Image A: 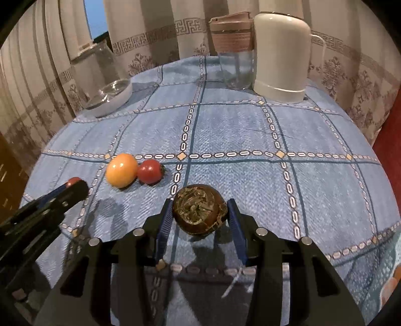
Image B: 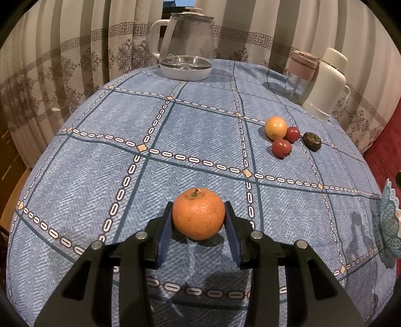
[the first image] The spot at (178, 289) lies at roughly 98 millimetres from the camera.
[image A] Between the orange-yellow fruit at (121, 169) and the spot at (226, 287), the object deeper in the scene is the orange-yellow fruit at (121, 169).
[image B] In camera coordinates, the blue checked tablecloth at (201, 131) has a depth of 215 millimetres.
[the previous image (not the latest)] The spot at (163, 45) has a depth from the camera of 397 millimetres.
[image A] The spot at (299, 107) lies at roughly 234 millimetres from the camera.
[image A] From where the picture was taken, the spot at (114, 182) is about 160 millimetres away.
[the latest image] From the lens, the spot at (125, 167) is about 151 millimetres away.
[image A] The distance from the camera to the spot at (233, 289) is 93 millimetres.
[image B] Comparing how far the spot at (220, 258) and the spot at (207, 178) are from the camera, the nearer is the spot at (220, 258).
